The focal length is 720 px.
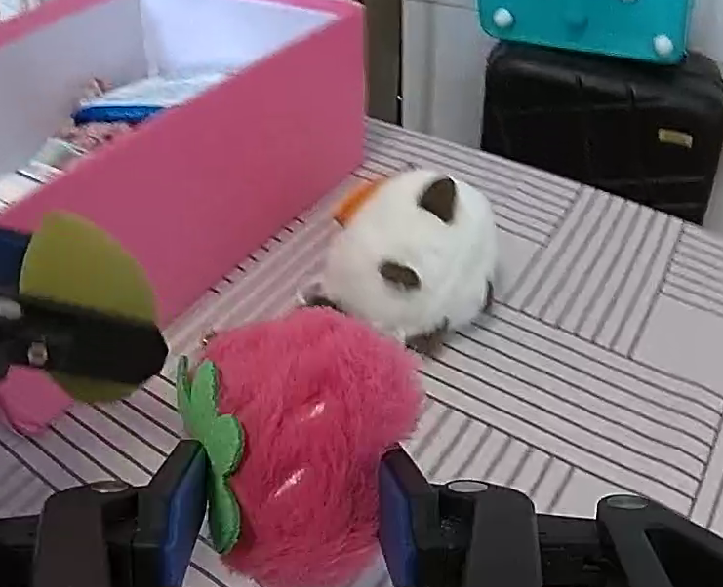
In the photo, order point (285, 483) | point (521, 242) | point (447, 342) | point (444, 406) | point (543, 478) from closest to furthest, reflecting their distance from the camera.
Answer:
point (285, 483)
point (543, 478)
point (444, 406)
point (447, 342)
point (521, 242)

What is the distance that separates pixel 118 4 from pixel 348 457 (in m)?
0.467

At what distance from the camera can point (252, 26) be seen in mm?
462

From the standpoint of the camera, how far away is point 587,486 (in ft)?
0.955

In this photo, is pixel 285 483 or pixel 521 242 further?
pixel 521 242

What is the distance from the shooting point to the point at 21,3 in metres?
1.016

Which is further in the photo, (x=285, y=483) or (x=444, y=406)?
(x=444, y=406)

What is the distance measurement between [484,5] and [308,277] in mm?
731

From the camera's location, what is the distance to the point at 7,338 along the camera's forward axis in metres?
0.150

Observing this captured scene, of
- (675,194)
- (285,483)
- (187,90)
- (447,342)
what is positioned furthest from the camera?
(675,194)

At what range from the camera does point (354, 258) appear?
13.02 inches

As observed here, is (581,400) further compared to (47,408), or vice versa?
(581,400)

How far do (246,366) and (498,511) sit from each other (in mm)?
65

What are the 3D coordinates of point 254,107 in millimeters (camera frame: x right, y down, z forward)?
(-53, -93, 354)

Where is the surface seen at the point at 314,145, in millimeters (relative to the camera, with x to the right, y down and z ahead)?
(-26, -86, 418)

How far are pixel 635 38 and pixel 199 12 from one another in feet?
2.177

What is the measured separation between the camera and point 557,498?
28.6cm

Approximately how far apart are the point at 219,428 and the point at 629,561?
0.085 metres

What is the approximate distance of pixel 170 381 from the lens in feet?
1.091

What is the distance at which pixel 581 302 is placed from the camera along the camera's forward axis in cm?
38.0

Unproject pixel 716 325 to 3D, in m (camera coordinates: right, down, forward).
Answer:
(0.195, 0.017, 0.366)

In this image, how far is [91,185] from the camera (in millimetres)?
280

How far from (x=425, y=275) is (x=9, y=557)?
251 mm
